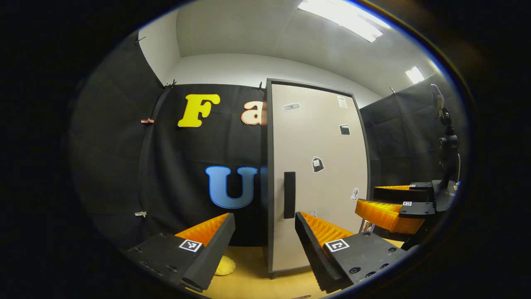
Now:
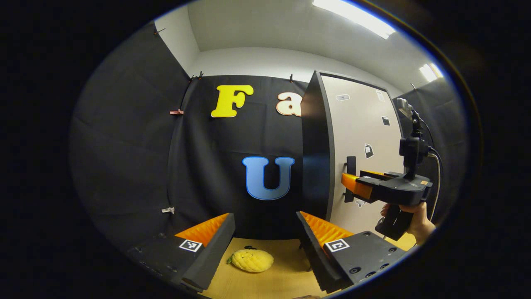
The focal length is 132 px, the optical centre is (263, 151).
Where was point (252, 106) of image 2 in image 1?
[218, 116]
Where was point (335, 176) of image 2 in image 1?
[275, 191]
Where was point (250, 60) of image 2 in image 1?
[223, 68]
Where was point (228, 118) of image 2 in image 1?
[194, 127]
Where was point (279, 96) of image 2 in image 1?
[246, 105]
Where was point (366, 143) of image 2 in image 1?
[314, 156]
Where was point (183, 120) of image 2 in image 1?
[153, 129]
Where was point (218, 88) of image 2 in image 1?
[187, 97]
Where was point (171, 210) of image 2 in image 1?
[143, 214]
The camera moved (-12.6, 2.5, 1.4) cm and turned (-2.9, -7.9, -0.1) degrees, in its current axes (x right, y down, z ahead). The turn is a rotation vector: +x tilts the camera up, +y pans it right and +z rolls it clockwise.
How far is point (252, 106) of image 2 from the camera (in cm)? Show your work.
Same point in image 1: (218, 116)
Lens distortion: too large to triangulate
Depth: about 86.3 cm
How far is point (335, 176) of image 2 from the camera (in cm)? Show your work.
Same point in image 1: (275, 191)
Lens distortion: too large to triangulate
Depth: about 33.4 cm
